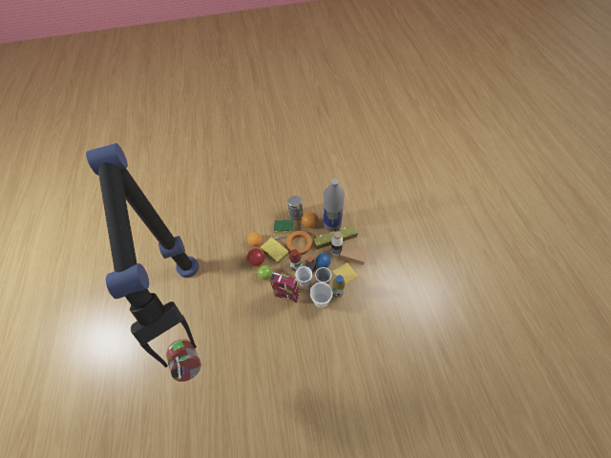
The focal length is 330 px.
Which of the jar at [182, 360] or the box at [353, 254] is the shorter distance from the camera? Return JSON.
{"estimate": "jar"}
distance from camera to the spot at pixel [160, 340]? Report lengths in meters. Return JSON.
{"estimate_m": 1.32}
What's the distance from my viewpoint to the spot at pixel [605, 332]? Report lengths in meters. Return JSON.
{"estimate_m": 1.28}
Taking 0.9 meters as the threshold, is the tile at [346, 273] beyond it from the camera? Return JSON.
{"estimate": true}
Need depth of the spot at pixel [608, 166] from the camera. Report lengths in meters. Return JSON.
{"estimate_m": 1.70}
